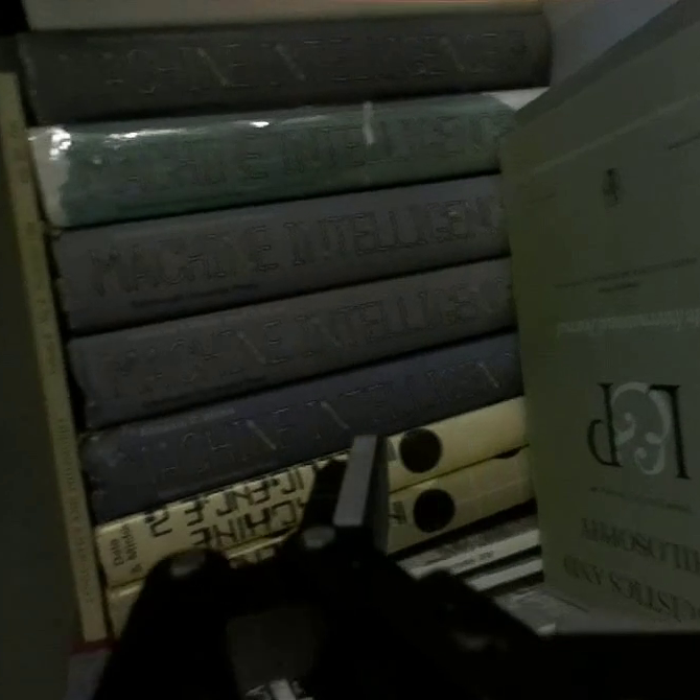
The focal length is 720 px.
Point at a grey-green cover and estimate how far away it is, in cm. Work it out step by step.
Location: (178, 165)
Endpoints: (38, 178), (498, 142)
Apparent size = √((498 − 38)² + (178 − 142)²) = 461 px
Actual size ≈ 21.2 cm
Depth = focal length × actual size / apparent size = 720 × 21.2 / 461 = 33.1 cm
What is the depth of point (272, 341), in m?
0.331
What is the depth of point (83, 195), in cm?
29.7
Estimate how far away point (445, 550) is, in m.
0.367
